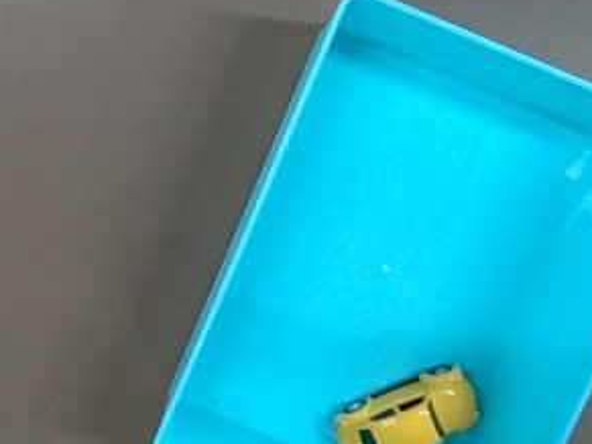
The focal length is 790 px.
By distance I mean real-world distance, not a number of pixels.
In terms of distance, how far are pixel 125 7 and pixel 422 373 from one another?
0.345 metres

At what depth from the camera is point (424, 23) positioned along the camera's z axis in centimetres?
48.2

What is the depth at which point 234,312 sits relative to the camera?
59.1cm

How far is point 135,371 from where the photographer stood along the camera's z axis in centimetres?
58.8

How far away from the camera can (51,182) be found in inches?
21.94

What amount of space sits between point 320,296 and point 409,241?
77 mm

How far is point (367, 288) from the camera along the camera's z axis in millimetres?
602

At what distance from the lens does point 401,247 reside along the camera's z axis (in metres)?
0.601

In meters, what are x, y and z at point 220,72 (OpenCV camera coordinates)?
(-0.055, -0.108, 0.563)

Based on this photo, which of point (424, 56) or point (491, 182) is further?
point (491, 182)

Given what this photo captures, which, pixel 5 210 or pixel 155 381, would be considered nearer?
pixel 5 210

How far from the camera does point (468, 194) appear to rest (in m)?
0.601

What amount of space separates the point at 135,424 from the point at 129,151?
0.685ft

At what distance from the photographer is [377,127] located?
58.4cm

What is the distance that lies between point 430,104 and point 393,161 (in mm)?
48

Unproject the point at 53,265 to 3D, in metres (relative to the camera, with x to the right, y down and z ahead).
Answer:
(-0.180, 0.033, 0.567)
